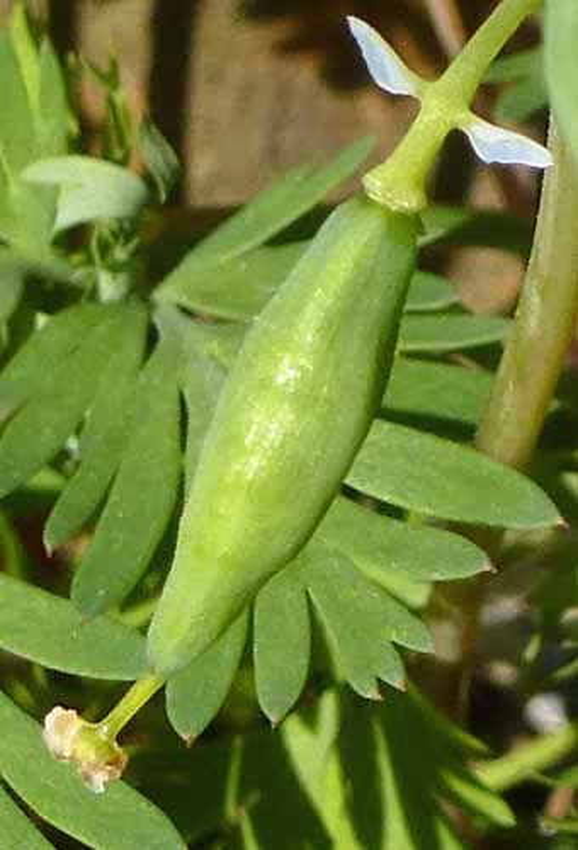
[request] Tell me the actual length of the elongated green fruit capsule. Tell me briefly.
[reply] I'd say 1.2 centimeters.
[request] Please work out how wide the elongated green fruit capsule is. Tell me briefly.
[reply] Around 0.4 centimeters, I'd say.
